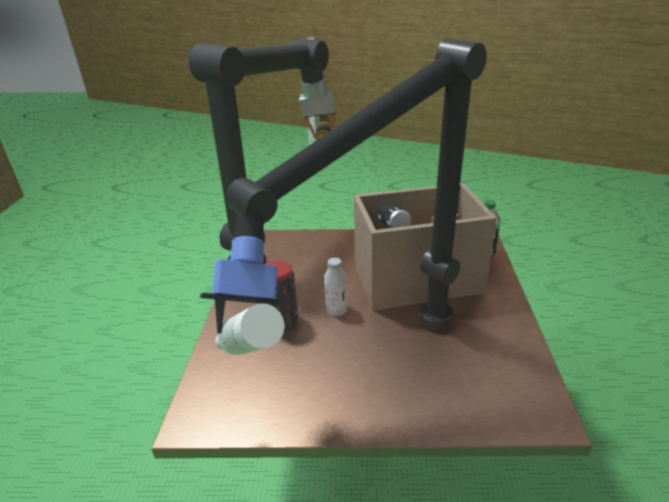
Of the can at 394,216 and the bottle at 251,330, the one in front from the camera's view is the bottle.
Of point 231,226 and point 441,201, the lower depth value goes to point 441,201.
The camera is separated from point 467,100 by 864 mm.
